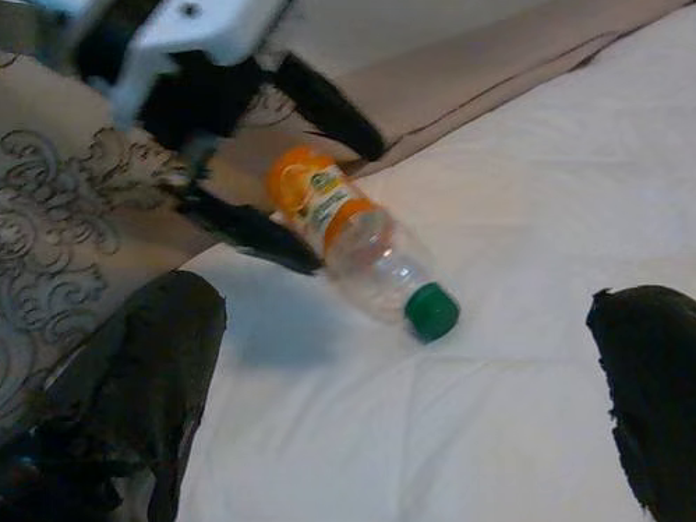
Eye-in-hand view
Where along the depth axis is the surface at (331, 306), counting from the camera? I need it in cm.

That's 37.0 centimeters.

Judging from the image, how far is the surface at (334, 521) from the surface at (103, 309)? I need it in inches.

I'd say 8.8 inches.

